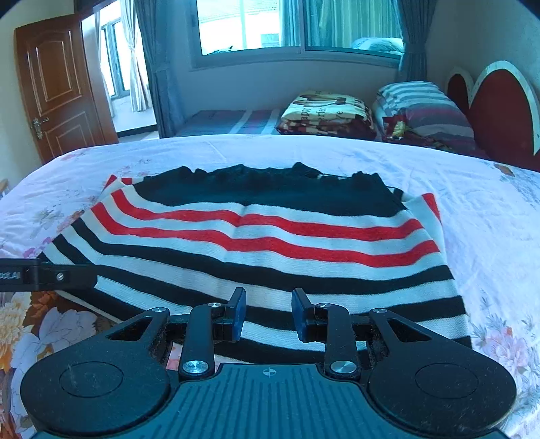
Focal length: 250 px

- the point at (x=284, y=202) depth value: 0.29 metres.
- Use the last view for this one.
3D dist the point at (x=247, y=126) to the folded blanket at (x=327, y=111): 0.52 metres.
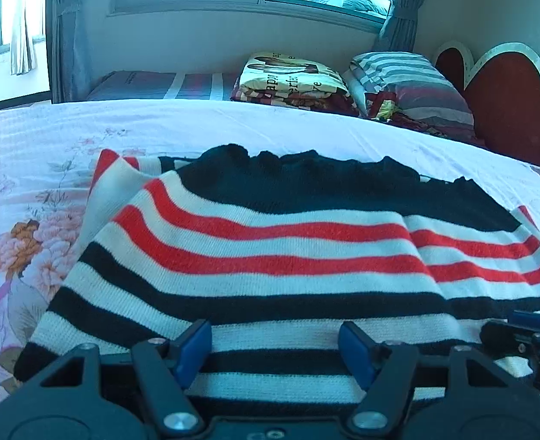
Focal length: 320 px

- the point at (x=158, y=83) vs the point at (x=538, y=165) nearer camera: The point at (x=538, y=165).
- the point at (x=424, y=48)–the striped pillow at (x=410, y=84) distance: 0.75 metres.
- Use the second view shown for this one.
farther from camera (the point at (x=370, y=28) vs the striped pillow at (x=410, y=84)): The point at (x=370, y=28).
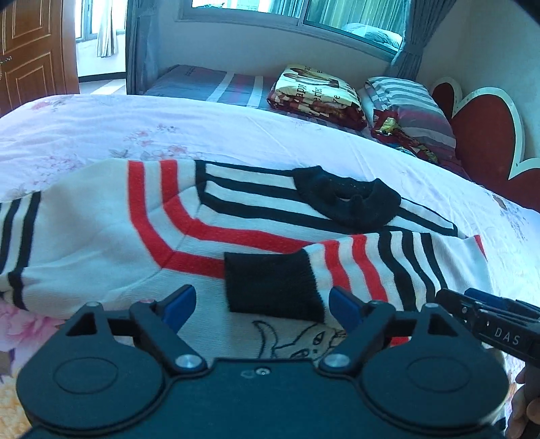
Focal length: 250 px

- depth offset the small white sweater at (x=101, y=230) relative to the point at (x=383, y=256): -0.06 metres.
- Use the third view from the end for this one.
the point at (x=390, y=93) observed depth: 1.29 metres.
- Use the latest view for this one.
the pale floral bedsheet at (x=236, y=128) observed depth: 0.40 metres.
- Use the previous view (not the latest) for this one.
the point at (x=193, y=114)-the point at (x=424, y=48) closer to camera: The point at (x=193, y=114).
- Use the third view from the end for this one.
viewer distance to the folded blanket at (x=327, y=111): 1.17 metres.
